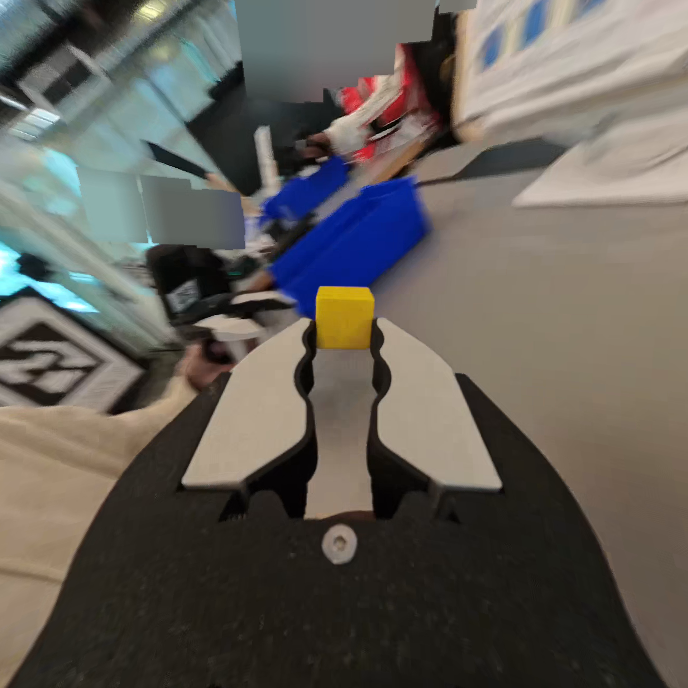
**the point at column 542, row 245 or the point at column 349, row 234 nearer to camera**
point at column 542, row 245

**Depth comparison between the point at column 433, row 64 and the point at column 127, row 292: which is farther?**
point at column 127, row 292

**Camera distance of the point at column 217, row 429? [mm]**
74

